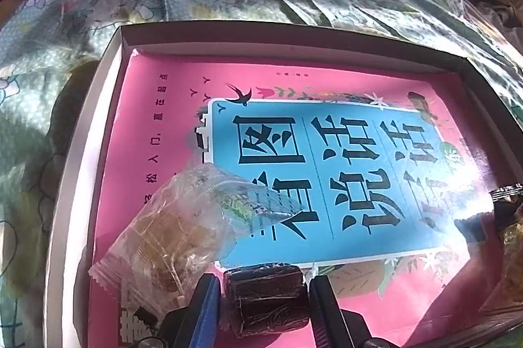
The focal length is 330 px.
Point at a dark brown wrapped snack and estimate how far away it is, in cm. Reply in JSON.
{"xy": [265, 299], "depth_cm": 11.7}
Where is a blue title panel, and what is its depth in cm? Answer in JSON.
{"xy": [327, 175], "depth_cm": 18.4}
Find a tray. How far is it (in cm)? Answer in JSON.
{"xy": [70, 207], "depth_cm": 12.7}
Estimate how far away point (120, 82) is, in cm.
19.2
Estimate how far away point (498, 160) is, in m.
0.218
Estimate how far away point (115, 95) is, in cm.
18.6
